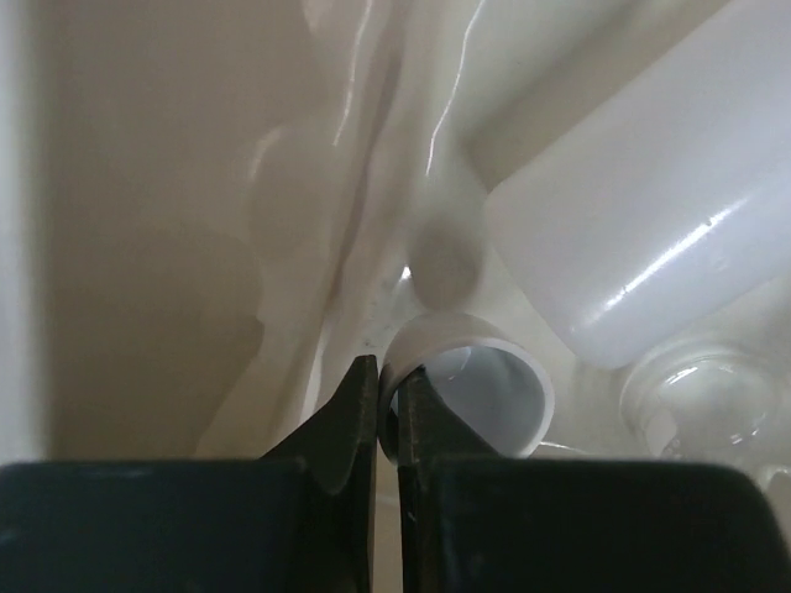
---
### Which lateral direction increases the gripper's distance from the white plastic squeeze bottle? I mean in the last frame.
left

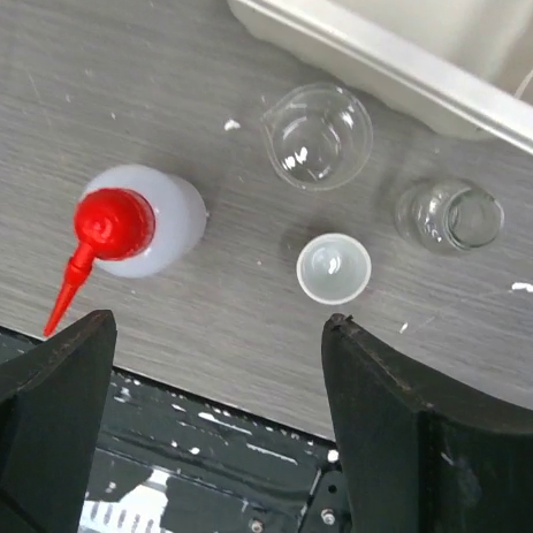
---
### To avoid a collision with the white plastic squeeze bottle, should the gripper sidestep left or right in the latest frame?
right

